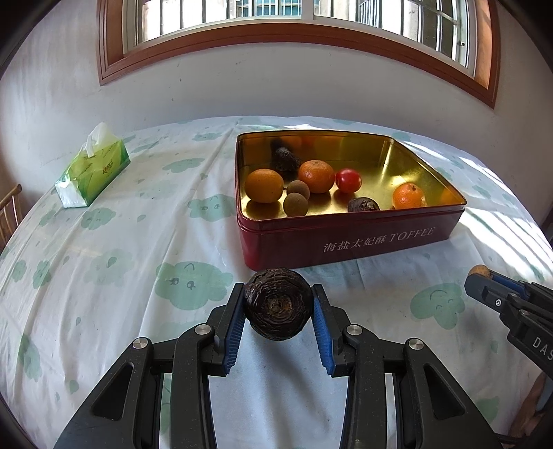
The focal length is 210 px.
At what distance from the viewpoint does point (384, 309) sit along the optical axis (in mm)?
138

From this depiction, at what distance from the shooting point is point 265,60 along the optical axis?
0.46m

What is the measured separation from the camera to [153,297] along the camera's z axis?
14.0 centimetres

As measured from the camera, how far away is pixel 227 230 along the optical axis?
19.5 cm

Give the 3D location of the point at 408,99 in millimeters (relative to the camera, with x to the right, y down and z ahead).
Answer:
(421, -434, 489)

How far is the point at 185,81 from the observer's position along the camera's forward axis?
49.7cm

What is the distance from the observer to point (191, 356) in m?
0.06

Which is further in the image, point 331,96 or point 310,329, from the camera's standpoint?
point 331,96

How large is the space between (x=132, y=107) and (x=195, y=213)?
706mm

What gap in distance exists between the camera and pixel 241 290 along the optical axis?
110 mm

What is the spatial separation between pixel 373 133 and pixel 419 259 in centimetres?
37.6

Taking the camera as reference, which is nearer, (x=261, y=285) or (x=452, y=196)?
(x=261, y=285)

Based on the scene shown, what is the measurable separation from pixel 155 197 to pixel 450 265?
0.35 metres

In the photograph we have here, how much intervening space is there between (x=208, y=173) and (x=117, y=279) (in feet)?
0.59

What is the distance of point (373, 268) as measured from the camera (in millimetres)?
165

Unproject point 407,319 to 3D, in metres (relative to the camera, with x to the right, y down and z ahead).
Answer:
(0.098, 0.065, 0.130)

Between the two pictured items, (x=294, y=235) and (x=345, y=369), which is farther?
(x=294, y=235)
